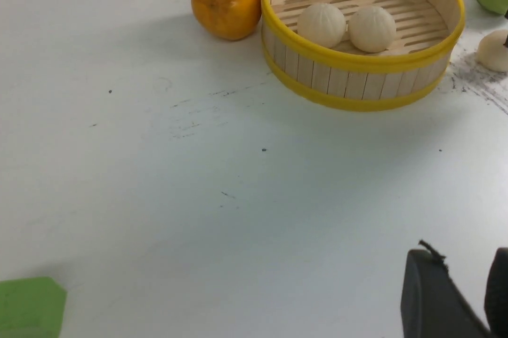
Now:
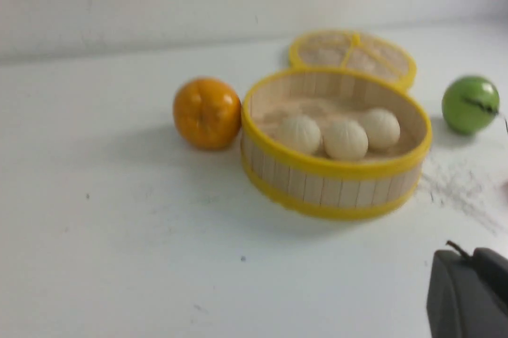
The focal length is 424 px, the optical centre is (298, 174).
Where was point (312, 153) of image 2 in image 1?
[337, 43]
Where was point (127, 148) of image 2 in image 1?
[147, 40]
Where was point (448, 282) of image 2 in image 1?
on the gripper
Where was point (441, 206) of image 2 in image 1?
[463, 92]
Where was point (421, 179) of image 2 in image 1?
[447, 68]
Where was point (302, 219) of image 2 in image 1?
[326, 112]
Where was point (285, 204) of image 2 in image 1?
[309, 97]
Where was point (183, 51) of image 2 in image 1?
out of view
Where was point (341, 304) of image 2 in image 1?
[363, 192]
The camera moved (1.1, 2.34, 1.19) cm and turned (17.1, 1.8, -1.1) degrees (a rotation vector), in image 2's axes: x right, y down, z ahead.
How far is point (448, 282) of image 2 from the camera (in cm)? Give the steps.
Match in image 1: it moves with the camera, so can't triangulate
Depth by eye ≈ 9.7 cm
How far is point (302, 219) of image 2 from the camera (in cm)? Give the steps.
Match in image 1: (326, 112)
Lens distortion: small
Corrected for the turn = (326, 112) rotated by (-17.1, -1.8, 1.1) degrees = (313, 240)
Parallax in y = 240 - 219 = 21 px
Pixels from centre = 240 - 174 = 66 px
Depth = (focal length * move down - pixels from centre * move ahead) / parallax = (424 * 2.34 - 66 * 1.19) / 21 = (992.16 - 78.54) / 21 = 913.62 / 21 = 43.5 cm
